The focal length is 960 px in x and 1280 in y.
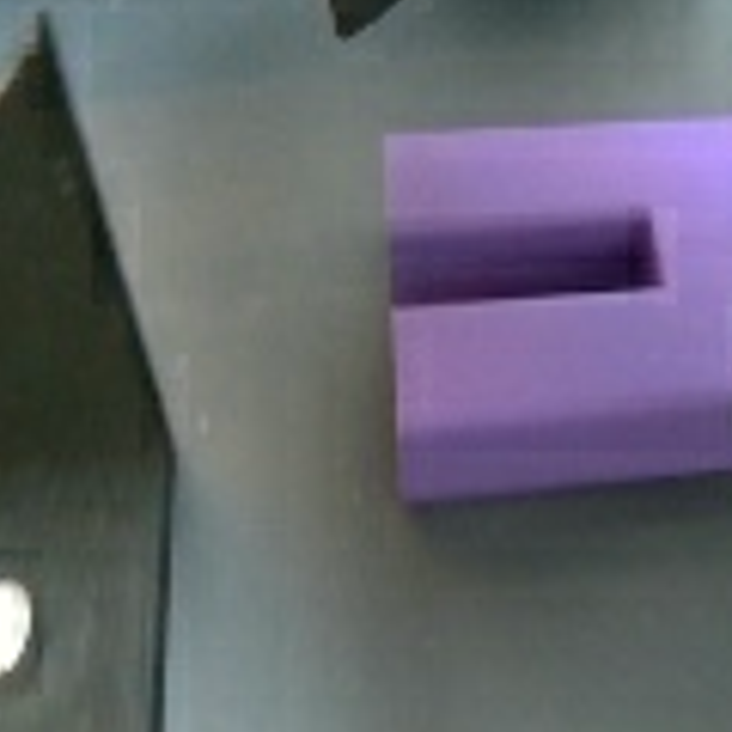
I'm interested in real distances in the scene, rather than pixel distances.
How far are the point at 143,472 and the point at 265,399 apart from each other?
0.025 metres

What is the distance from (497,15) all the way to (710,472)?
105 mm

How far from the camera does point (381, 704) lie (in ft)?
0.521

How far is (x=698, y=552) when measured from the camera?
16.7 cm

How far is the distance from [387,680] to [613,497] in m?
0.048

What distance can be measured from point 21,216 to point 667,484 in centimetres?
11.3

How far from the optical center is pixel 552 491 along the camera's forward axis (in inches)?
6.85

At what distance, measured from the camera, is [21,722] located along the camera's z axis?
15.5 centimetres

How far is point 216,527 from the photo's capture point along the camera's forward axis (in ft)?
0.575

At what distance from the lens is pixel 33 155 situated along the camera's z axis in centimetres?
12.9

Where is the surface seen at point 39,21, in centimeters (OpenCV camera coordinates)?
(-3.9, -3.1, 12.1)

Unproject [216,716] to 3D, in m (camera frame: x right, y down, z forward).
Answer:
(-0.024, 0.043, 0.160)

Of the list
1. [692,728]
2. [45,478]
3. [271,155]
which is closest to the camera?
[692,728]

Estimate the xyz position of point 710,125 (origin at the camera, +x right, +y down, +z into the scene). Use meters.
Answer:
(0.070, -0.037, 0.185)

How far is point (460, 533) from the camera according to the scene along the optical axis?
0.172 metres

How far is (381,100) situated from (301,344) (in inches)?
2.12

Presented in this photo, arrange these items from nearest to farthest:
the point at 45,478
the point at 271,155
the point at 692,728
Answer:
the point at 692,728, the point at 45,478, the point at 271,155

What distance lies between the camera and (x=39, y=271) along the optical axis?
0.144 metres

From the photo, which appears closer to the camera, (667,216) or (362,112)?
(667,216)

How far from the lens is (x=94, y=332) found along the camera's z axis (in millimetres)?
154

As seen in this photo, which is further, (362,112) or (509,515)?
(362,112)

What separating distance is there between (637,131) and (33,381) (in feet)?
0.379
